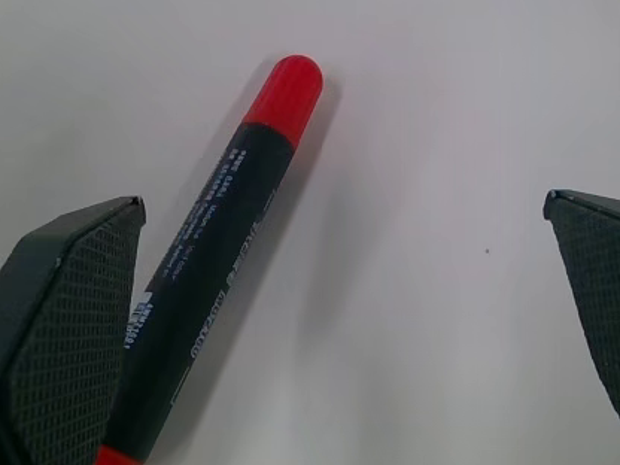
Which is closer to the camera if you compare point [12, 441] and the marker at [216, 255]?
Depth-wise, of point [12, 441] and the marker at [216, 255], the nearer is point [12, 441].
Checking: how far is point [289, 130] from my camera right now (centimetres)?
Point [289, 130] is at a depth of 17.0 centimetres.
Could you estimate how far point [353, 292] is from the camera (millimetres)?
Along the camera's viewing axis, point [353, 292] is 158 millimetres out.
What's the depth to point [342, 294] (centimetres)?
Point [342, 294] is at a depth of 15.8 centimetres.
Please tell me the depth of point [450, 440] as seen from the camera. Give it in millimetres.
The range from the camera to point [450, 440] is 141 millimetres.
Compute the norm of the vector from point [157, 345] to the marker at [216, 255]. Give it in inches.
The segment joining point [157, 345] and the marker at [216, 255] has a length of 1.0 inches.
